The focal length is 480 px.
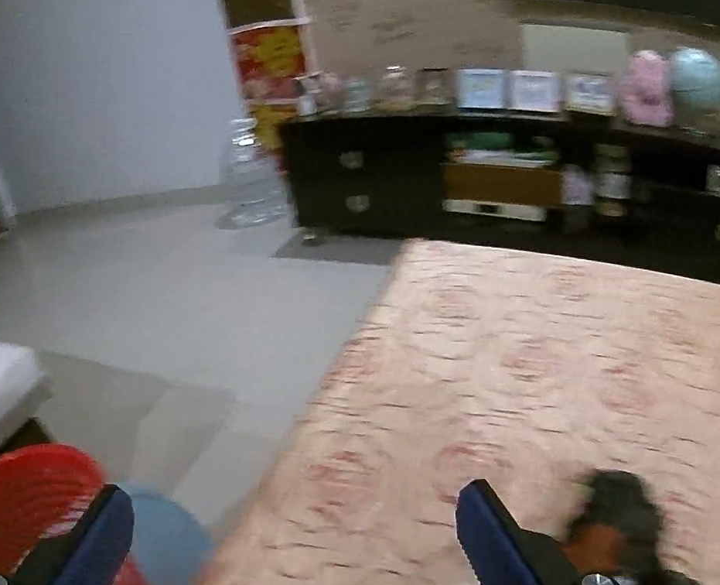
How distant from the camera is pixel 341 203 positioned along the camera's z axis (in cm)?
150.5

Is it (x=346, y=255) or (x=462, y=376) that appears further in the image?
(x=346, y=255)

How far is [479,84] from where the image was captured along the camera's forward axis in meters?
1.251

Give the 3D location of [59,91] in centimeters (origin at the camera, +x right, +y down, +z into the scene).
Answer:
(-167.9, -126.3, 222.1)

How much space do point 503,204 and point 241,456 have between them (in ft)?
3.321

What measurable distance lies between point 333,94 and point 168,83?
40.44 inches

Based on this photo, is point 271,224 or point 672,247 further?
point 271,224

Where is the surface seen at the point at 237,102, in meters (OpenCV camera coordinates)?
(-0.505, -0.850, 1.941)

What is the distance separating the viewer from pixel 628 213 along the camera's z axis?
1.325m

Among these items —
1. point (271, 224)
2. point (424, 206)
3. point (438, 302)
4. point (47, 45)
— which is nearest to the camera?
point (438, 302)

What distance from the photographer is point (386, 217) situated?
1.483 m

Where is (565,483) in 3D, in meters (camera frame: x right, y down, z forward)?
(0.156, 0.132, 0.308)

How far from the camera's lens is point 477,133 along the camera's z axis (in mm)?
1321

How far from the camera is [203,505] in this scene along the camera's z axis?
776 mm

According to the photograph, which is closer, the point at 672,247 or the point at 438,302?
the point at 438,302

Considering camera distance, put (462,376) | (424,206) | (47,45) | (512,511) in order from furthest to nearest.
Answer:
(47,45) → (424,206) → (462,376) → (512,511)

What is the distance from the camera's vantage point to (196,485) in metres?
0.815

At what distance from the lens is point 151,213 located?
2332 millimetres

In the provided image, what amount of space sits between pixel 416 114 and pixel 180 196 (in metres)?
1.503

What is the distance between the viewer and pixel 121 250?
1960 millimetres

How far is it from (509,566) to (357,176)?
142.2 centimetres

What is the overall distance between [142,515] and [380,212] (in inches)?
46.86

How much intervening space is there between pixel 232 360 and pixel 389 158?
737 mm
